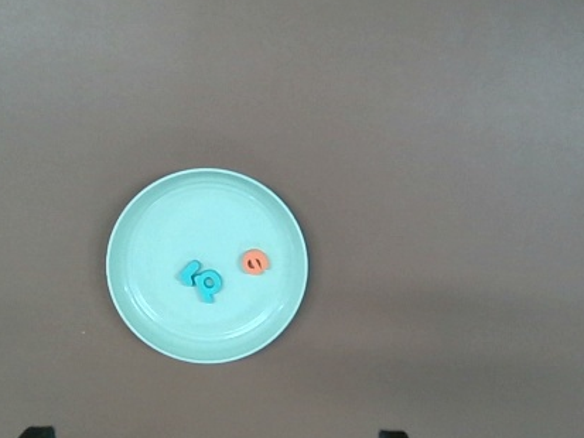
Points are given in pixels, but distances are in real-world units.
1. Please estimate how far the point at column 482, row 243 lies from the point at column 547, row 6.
~9 inches
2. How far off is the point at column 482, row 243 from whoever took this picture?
~23 inches
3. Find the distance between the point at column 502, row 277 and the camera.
~23 inches
